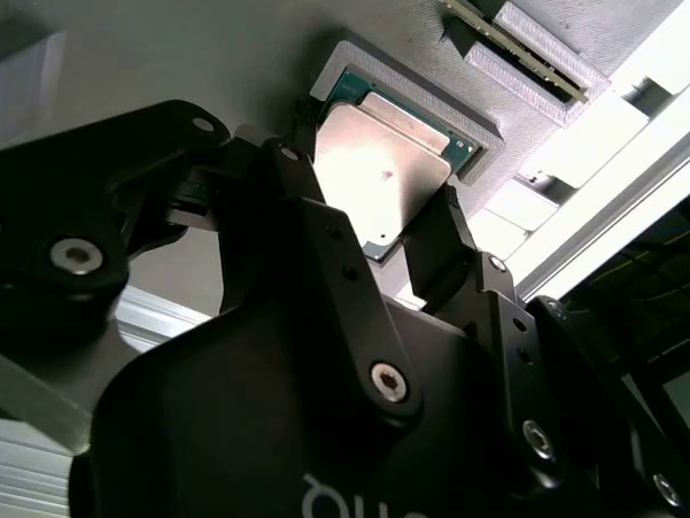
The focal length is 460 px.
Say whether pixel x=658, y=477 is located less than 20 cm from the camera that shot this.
Yep

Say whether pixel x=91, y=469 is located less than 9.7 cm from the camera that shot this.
Yep

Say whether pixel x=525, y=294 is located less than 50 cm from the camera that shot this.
Yep

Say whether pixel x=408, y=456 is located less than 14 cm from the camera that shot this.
Yep

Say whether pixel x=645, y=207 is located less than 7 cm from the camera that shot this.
Nope

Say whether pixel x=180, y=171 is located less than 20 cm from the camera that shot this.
Yep

